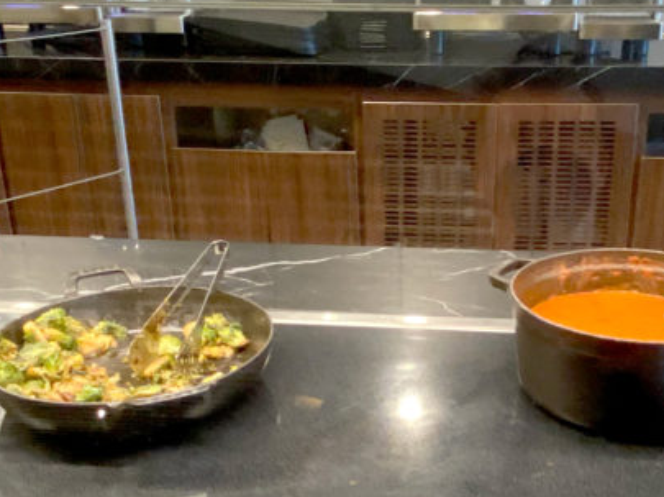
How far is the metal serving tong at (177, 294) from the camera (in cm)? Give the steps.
Edge pixels: (227, 241), (134, 370)
True size ≈ 15.8 cm
Apparent size = sqrt((227 - 134)^2 + (370 - 241)^2) = 159 px
Focal length ≈ 930 px
Distance from the camera = focal length * true size / apparent size = 930 * 15.8 / 159 = 92.4 cm
